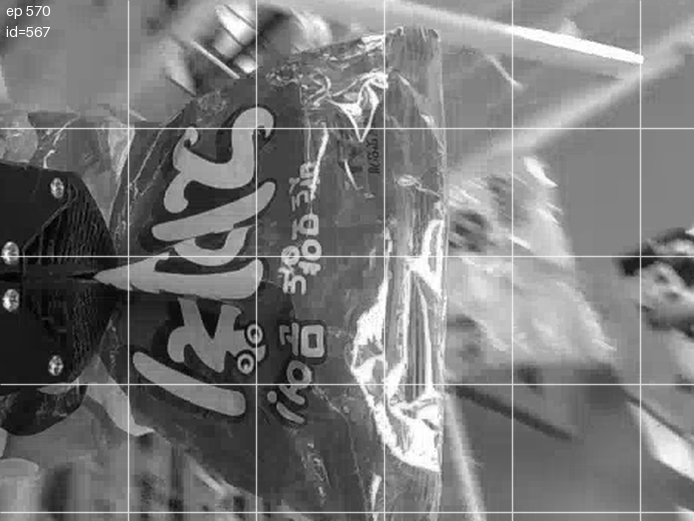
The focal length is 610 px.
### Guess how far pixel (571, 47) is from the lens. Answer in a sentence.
It's roughly 429 mm from the lens.

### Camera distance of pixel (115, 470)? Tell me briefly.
Estimated at 439 mm.

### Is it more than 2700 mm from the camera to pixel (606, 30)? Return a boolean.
False

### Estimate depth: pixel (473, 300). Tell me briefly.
About 413 mm from the camera.

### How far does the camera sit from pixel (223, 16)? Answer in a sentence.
The depth is 407 mm.

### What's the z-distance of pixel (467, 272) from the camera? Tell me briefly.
Looks like 425 mm.

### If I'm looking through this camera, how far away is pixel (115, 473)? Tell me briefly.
Looks like 438 mm.

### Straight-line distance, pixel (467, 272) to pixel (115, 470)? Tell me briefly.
About 294 mm, straight-line.

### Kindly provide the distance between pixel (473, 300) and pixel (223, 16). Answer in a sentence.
They're about 254 mm apart.

